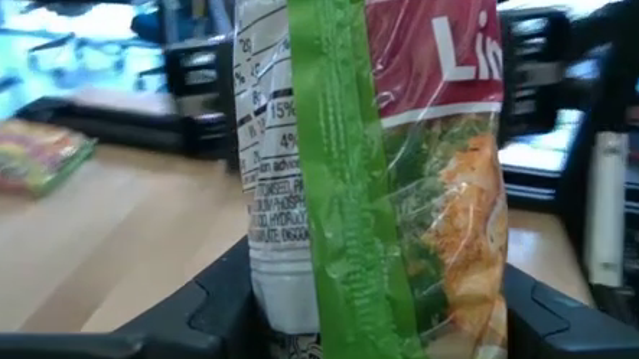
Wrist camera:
closer one? point (204, 234) / point (222, 319)
Tell me briefly. Closer: point (222, 319)
Is it point (181, 281) or the packet at (380, 167) that's farther from the camera? Tell me briefly. Farther: point (181, 281)
Report the depth value at point (446, 108). No need to be exact. Tell me briefly. 69 mm.
Find the real distance, not the image one, between the packet at (380, 167) and point (168, 7). No need to be exact. Tell me briefly. Looks like 2351 mm.
i need the depth for point (168, 7)
No need to be exact. Tell me briefly. Approximately 2150 mm.
Could you estimate how far point (427, 317) is from the camera? No need to be exact. Tell me briefly. That's 66 mm.
